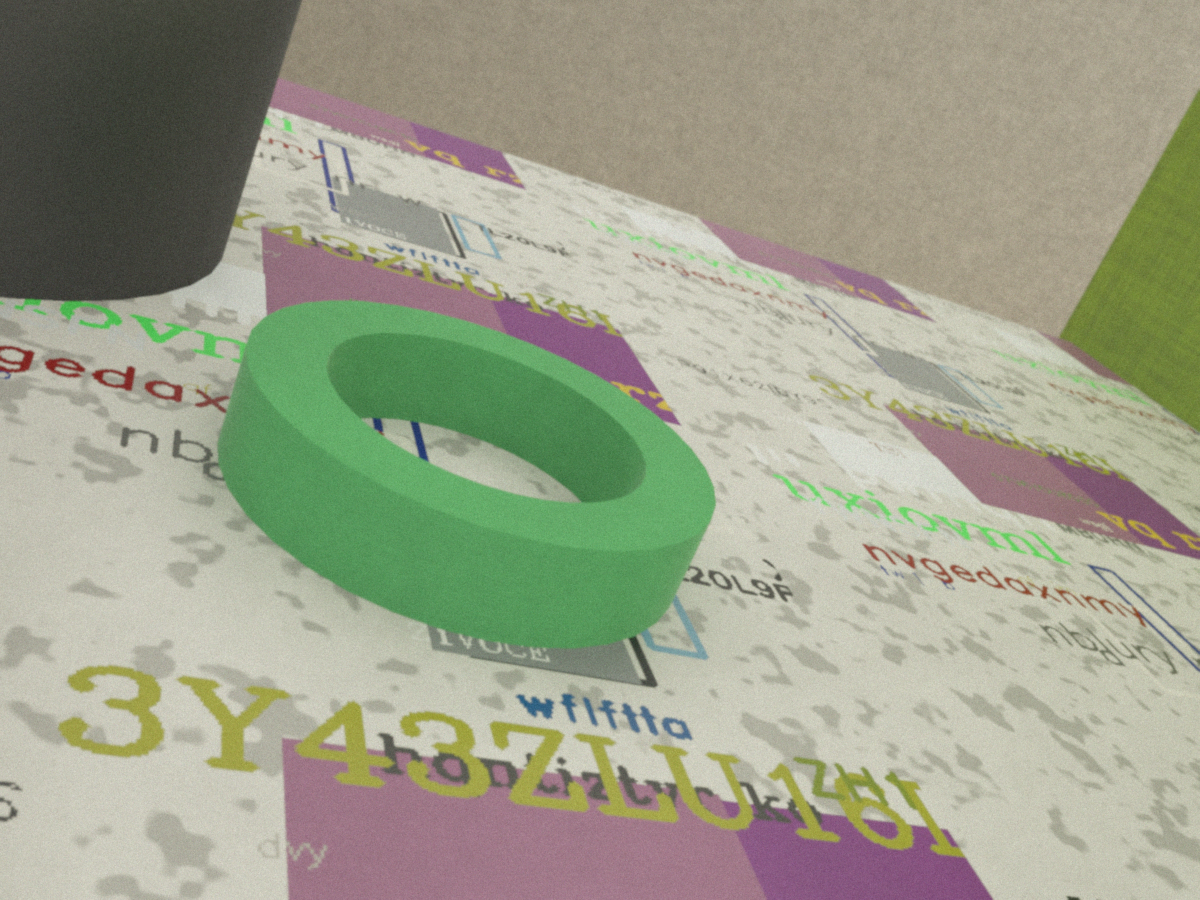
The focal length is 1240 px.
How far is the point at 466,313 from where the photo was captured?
1.347ft

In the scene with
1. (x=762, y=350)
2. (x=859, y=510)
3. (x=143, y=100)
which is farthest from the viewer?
(x=762, y=350)

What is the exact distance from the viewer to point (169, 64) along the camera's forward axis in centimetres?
29.0

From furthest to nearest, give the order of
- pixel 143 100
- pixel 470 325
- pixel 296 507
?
1. pixel 470 325
2. pixel 143 100
3. pixel 296 507

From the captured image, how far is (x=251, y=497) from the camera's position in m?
0.248

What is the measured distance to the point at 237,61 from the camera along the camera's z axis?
31.0cm

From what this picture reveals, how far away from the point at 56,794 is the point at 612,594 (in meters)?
0.113

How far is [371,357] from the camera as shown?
30.0 cm

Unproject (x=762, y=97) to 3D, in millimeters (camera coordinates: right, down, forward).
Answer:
(391, -849, 2987)

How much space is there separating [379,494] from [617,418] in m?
0.090

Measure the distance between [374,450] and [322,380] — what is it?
29 millimetres

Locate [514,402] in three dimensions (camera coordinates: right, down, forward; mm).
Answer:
(-22, -12, 320)

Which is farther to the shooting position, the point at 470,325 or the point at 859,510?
the point at 859,510

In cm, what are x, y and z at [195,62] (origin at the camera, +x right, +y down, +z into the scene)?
(-9.7, -9.3, 29.6)

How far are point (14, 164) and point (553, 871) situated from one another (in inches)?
7.85

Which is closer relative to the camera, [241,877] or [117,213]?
[241,877]

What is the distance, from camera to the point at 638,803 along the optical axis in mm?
215

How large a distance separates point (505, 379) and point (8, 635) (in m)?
0.150

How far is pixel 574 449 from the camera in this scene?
1.037 ft

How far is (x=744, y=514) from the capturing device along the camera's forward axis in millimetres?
348

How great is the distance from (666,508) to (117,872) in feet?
0.459

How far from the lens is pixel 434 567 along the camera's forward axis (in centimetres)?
23.5

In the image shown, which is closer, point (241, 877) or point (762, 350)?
point (241, 877)
